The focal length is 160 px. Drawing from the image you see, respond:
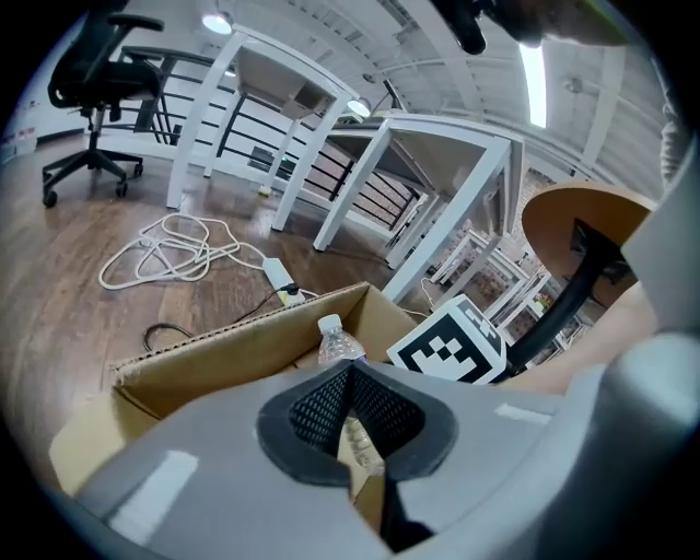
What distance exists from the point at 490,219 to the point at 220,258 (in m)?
1.140

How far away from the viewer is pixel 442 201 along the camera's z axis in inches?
42.11

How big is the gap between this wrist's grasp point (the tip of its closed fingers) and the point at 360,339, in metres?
0.302

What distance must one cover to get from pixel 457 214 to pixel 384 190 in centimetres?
255.1

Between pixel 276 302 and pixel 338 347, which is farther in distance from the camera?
pixel 276 302

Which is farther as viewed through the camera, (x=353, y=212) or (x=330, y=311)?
(x=353, y=212)

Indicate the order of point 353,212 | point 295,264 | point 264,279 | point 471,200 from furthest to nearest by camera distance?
1. point 353,212
2. point 295,264
3. point 264,279
4. point 471,200

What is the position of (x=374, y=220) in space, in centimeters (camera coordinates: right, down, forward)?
(47.5, -100.2, 273.0)

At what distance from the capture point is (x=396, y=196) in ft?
8.708

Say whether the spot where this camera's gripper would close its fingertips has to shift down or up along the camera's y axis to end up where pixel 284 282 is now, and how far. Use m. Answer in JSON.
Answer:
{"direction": "up", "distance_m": 0.040}

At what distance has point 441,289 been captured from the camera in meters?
1.863

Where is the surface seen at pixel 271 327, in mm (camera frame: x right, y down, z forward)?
(-82, 54, 167)

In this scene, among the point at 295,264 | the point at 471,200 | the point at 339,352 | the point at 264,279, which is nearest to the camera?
the point at 339,352

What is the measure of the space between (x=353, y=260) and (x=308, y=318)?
0.832 meters

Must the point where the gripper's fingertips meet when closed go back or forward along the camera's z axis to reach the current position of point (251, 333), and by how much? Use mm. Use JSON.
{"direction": "forward", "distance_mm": 32}

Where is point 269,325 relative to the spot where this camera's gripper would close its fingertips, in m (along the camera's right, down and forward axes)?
(-0.089, -0.004, 0.050)

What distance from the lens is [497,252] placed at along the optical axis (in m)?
1.307

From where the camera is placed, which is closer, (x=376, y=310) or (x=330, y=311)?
(x=330, y=311)

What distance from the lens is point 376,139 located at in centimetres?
59.2

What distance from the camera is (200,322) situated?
11.11 inches

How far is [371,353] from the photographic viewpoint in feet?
1.259

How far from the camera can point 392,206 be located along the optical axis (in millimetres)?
2713

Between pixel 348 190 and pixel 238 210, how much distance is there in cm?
59.0

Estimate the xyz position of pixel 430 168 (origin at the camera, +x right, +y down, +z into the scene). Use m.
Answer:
(0.462, -0.608, 0.758)

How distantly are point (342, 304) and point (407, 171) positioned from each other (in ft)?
4.176

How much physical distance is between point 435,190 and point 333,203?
1379 millimetres

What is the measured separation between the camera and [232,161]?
1.178 meters
